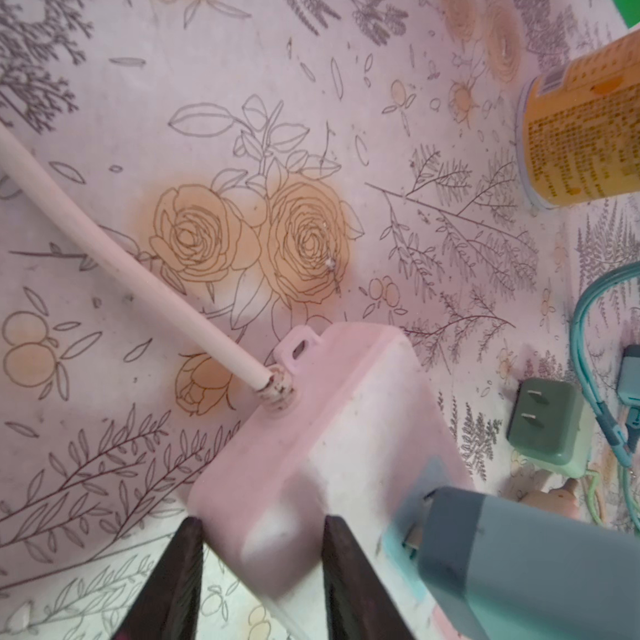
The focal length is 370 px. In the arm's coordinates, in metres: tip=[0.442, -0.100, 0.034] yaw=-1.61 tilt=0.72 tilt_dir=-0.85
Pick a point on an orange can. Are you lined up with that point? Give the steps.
Orange can: at (611, 108)
Going straight down, the gripper lands at: (261, 539)
Gap right in the picture ≈ 0.181 m
Gap up in the picture ≈ 0.147 m
Picture right, in the arm's axes = (cos(yaw), sin(yaw)) = (cos(-1.61), sin(-1.61)) = (-0.039, -0.999)
Picture up, in the arm's axes = (-sin(yaw), cos(yaw)) = (0.999, -0.039)
Move = gap right * picture right + gap up * picture up = 0.181 * (-0.039, -0.999) + 0.147 * (0.999, -0.039) = (0.140, -0.187) m
Goal = tip + move = (0.442, -0.100) + (0.140, -0.187) = (0.582, -0.287) m
Length of the move = sqrt(0.140^2 + (-0.187)^2) = 0.234 m
Lined up (within 0.02 m)? 0.234 >= 0.02, so no
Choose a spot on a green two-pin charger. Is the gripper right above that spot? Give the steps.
Green two-pin charger: at (545, 430)
Going straight down, the gripper lands at: (261, 539)
Gap right in the picture ≈ 0.188 m
Gap up in the picture ≈ -0.003 m
Picture right, in the arm's axes = (cos(yaw), sin(yaw)) = (cos(-1.61), sin(-1.61)) = (-0.039, -0.999)
Picture up, in the arm's axes = (-sin(yaw), cos(yaw)) = (0.999, -0.039)
Move = gap right * picture right + gap up * picture up = 0.188 * (-0.039, -0.999) + (-0.003) * (0.999, -0.039) = (-0.010, -0.188) m
Goal = tip + move = (0.442, -0.100) + (-0.010, -0.188) = (0.432, -0.288) m
Length of the move = sqrt((-0.010)^2 + (-0.188)^2) = 0.188 m
Lined up (within 0.02 m)? 0.188 >= 0.02, so no
